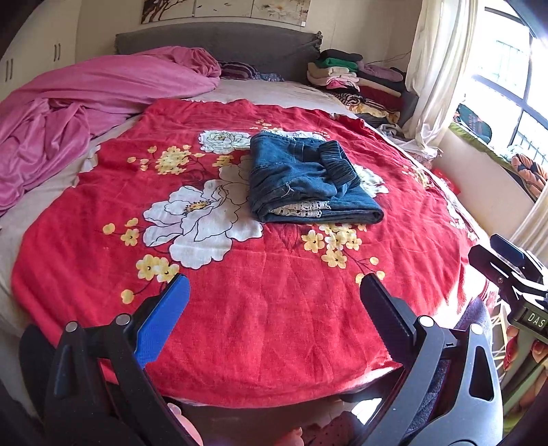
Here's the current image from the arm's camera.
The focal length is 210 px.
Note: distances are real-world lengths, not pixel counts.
Input: Let me check the distance from the spot at pixel 283,52 to the spot at pixel 263,257. A rough figure will do.
Output: 2190 mm
Input: Say whether the spot at pixel 283,52 sits closer to the lens than the spot at pixel 261,112 does.
Output: nope
Input: Tell me the distance between the camera and the spot at pixel 124,157. A rough figure will do.
Output: 310 mm
Input: How much more remote from the camera is the spot at pixel 394,287 than the spot at pixel 299,365? A rough figure will do.
Output: 59 mm
Input: How far does the spot at pixel 257,200 lie from the point of view of this shot? A rough figure will do.
Output: 233 mm
Input: Guess how far the spot at pixel 263,257 is from the lens. A rough figure will do.
Output: 215 mm
Input: Roughly how far is the spot at pixel 261,112 from the spot at pixel 124,157 in the actual scene? A rough figure will do.
Output: 454 mm
